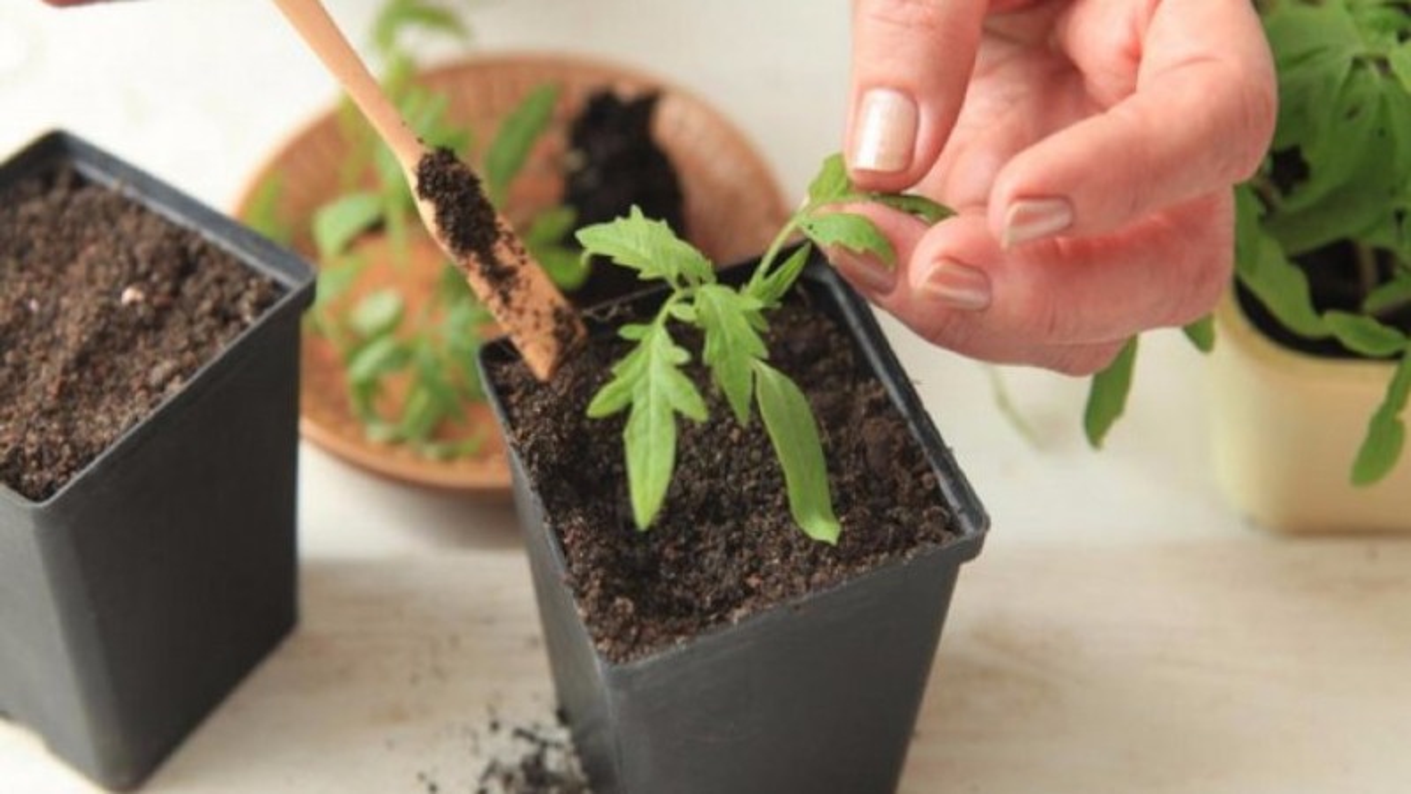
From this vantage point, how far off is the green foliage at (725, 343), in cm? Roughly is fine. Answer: 44 cm
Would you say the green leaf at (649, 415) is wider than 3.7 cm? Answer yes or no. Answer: no
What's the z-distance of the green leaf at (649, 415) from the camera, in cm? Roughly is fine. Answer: 43 cm
